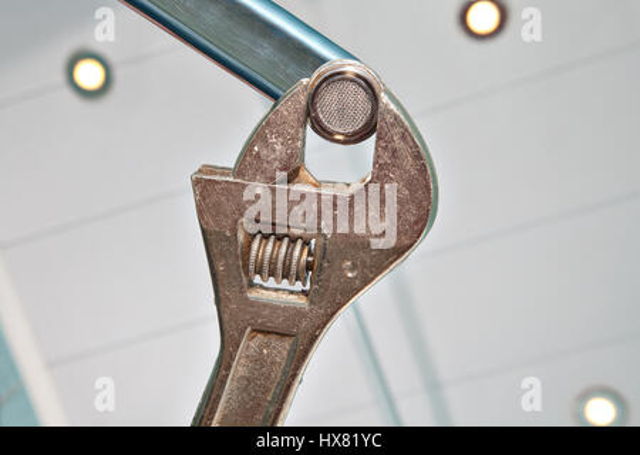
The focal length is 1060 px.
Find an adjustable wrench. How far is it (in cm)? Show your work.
Position in the image: (306, 239)
Edge pixels: (221, 424), (374, 74)
Size in pixels = √((374 − 221)² + (424 − 74)²) = 382 px
True size ≈ 12.2 cm
Distance from the camera = focal length × true size / size in pixels = 1060 × 12.2 / 382 = 33.9 cm
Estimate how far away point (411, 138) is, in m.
0.338
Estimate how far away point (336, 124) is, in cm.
33.3
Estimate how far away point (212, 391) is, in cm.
33.5
